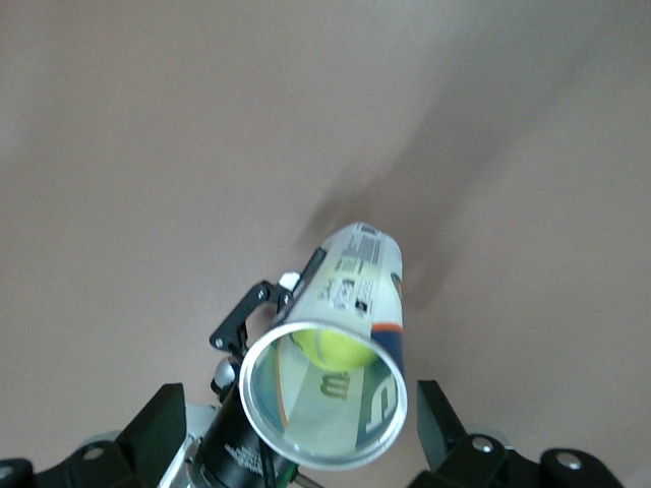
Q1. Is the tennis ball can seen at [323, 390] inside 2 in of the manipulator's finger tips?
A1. no

